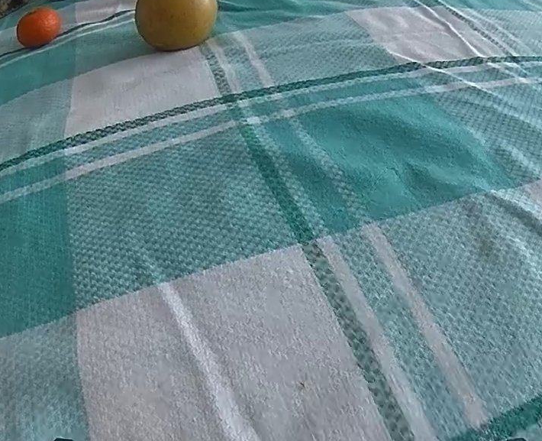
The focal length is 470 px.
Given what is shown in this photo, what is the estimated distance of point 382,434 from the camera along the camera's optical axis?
10.7 centimetres

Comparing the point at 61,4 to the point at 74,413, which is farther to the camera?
the point at 61,4

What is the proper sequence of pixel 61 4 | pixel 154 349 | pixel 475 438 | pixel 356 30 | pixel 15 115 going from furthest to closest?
1. pixel 61 4
2. pixel 356 30
3. pixel 15 115
4. pixel 154 349
5. pixel 475 438

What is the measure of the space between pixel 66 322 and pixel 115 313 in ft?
0.056

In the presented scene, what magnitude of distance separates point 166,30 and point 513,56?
8.06 inches

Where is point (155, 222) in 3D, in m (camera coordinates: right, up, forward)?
(-0.041, 0.000, 0.165)

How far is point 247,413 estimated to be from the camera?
0.374 ft

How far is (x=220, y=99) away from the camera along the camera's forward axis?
0.721 ft

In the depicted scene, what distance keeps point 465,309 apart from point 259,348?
63 mm

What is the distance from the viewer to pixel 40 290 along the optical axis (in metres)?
0.147

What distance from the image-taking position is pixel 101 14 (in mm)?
335

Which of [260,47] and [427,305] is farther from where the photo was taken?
[260,47]

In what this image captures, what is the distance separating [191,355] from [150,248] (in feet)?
0.149

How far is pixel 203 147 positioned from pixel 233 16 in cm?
15.3

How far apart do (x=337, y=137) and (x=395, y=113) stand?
0.034m

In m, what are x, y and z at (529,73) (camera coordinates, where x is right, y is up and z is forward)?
(0.147, 0.092, 0.237)

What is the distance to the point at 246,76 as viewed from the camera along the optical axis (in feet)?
0.765

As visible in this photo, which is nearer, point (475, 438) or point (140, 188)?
point (475, 438)

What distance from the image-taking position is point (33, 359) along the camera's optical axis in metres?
0.127

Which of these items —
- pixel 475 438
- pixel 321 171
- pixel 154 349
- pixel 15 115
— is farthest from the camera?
pixel 15 115

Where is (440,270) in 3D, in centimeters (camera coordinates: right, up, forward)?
(5.4, -1.5, 14.3)

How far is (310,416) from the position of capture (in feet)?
0.368

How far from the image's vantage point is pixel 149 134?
0.204m
